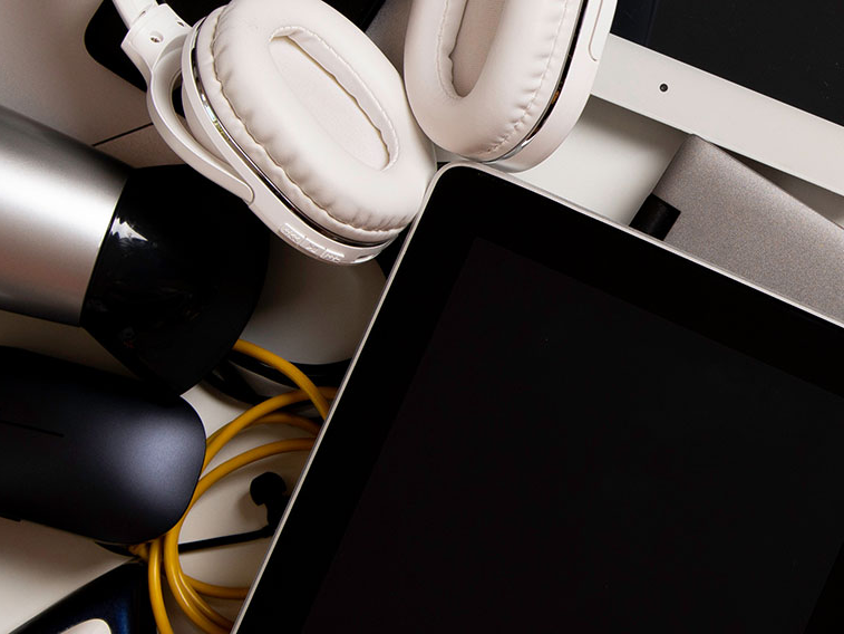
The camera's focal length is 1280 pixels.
To grasp the hair dryer nozzle, the gripper must open about 2.9 inches.
The hair dryer nozzle appears at a camera distance of 17.7 inches.
